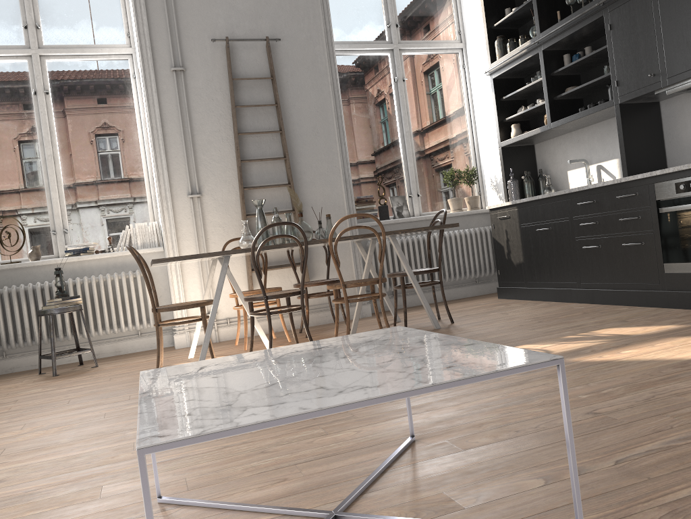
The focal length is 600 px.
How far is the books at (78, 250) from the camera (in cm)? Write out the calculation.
Edge pixels: (65, 252), (93, 249)
Physical size ~ 25.7 cm
Size in pixels = sqrt((93 - 65)**2 + (252 - 249)**2) = 28 px
Distance from the camera = focal length * physical size / size in pixels = 600 * 25.7 / 28 = 550.7 cm
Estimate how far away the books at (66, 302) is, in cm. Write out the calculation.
Edge pixels: (46, 303), (82, 300)
Physical size ~ 29.8 cm
Size in pixels = sqrt((82 - 46)**2 + (303 - 300)**2) = 36 px
Distance from the camera = focal length * physical size / size in pixels = 600 * 29.8 / 36 = 496.7 cm
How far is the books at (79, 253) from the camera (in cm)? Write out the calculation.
Edge pixels: (65, 253), (94, 250)
Physical size ~ 26.9 cm
Size in pixels = sqrt((94 - 65)**2 + (253 - 250)**2) = 29 px
Distance from the camera = focal length * physical size / size in pixels = 600 * 26.9 / 29 = 556.6 cm
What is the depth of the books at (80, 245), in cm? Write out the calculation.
Edge pixels: (65, 246), (98, 244)
Physical size ~ 30.6 cm
Size in pixels = sqrt((98 - 65)**2 + (246 - 244)**2) = 33 px
Distance from the camera = focal length * physical size / size in pixels = 600 * 30.6 / 33 = 556.4 cm
